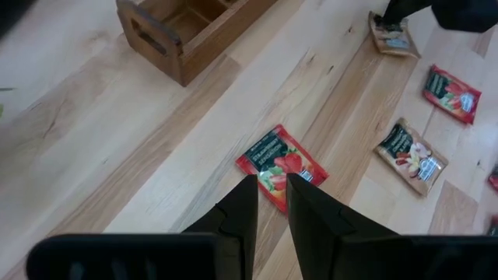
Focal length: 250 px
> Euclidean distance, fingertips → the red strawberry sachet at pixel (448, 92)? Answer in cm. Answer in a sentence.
I estimate 34.7 centimeters.
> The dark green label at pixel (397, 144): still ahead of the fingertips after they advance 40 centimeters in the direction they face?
No.
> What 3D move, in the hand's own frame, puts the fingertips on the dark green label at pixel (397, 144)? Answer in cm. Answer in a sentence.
The gripper should go 15.9 centimeters right, 4.5 centimeters down and 17.6 centimeters forward.
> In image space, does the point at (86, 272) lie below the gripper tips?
Yes.
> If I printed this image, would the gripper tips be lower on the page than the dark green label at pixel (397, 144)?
Yes.
